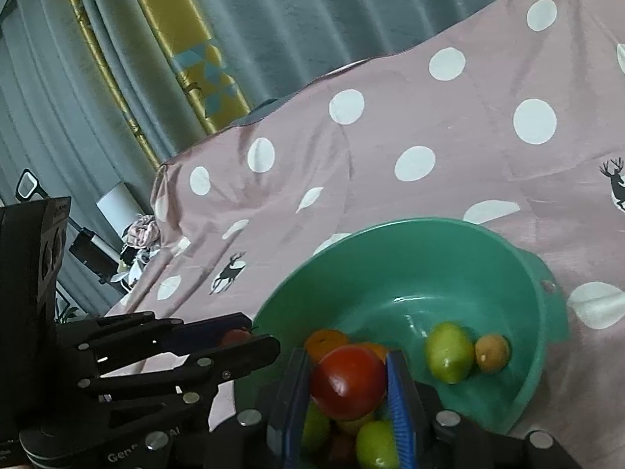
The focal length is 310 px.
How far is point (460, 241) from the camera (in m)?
0.222
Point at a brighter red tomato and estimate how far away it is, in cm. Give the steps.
Location: (348, 383)
Edges: (325, 354), (372, 410)
Apparent span = √((372 − 325)² + (410 − 354)²) = 73 px
True span ≈ 2.8 cm
Distance from the camera = focal length × true span ÷ apparent span = 310 × 2.8 ÷ 73 = 11.9 cm
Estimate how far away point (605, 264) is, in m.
0.217
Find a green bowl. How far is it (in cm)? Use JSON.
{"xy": [390, 281], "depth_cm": 27.7}
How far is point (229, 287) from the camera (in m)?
0.447
